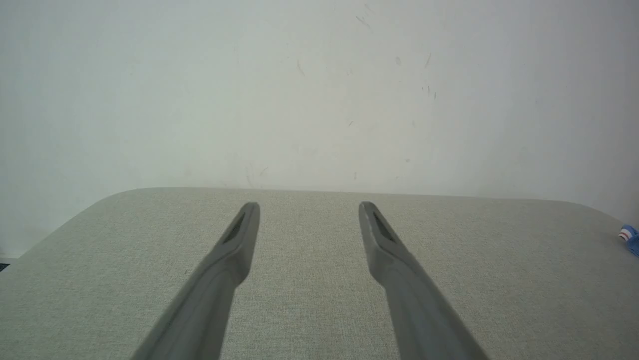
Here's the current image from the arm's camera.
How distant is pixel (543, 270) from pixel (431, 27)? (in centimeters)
43.9

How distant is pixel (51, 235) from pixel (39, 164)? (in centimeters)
36.3

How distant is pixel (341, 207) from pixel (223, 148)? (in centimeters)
31.3

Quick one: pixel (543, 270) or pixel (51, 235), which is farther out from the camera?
pixel (51, 235)

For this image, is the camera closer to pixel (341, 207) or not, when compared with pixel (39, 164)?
yes

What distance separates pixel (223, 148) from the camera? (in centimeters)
56.7

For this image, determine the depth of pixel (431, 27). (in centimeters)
46.8

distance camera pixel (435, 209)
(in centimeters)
42.2

